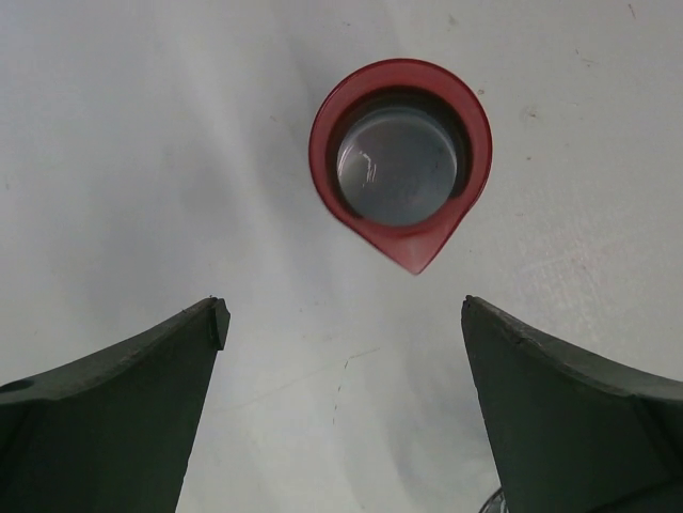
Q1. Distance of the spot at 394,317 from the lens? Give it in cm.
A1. 30.0 centimeters

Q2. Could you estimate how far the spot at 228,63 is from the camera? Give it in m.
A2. 0.293 meters

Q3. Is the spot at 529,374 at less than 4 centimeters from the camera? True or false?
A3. False

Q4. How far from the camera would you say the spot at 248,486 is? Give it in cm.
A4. 32.6 centimeters

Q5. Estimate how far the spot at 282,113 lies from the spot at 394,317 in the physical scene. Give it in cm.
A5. 16.5 centimeters

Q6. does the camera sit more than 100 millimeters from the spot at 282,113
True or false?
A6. True

